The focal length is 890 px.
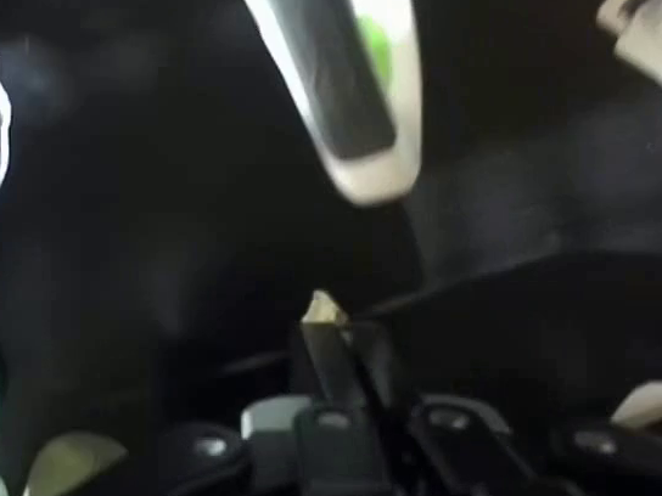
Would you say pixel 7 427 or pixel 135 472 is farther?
pixel 7 427

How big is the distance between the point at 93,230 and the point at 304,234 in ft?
0.248

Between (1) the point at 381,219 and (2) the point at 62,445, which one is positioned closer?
(1) the point at 381,219

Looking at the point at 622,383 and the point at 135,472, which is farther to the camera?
the point at 622,383

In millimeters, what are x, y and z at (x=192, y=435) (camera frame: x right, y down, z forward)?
(-19, 25, 118)

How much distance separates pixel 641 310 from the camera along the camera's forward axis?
0.332 metres

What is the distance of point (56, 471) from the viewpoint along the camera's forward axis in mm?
363

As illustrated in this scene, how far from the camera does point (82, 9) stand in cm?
26.2

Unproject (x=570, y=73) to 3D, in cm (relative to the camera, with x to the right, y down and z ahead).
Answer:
(6.8, -5.1, 27.7)

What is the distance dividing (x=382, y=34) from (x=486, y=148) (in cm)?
9.5

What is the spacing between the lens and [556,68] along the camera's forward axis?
10.88 inches

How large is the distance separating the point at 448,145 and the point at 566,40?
4.5 centimetres

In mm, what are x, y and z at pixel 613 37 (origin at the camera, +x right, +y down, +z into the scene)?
(78, -59, 270)

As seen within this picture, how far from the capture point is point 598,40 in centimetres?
27.1

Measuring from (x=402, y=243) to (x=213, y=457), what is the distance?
0.206 meters

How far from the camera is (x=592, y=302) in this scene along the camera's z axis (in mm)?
330

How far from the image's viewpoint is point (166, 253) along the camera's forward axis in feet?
1.046

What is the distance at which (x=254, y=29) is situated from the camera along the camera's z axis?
0.877 feet

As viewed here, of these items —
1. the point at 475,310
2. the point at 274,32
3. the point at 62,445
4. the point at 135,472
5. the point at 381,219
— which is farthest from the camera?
the point at 62,445

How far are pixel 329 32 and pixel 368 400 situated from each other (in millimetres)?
90

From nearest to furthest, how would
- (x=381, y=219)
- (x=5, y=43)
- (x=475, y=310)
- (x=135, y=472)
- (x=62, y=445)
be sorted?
1. (x=135, y=472)
2. (x=5, y=43)
3. (x=381, y=219)
4. (x=475, y=310)
5. (x=62, y=445)

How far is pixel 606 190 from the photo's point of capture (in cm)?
30.2

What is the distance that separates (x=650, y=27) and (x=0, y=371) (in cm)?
26.5
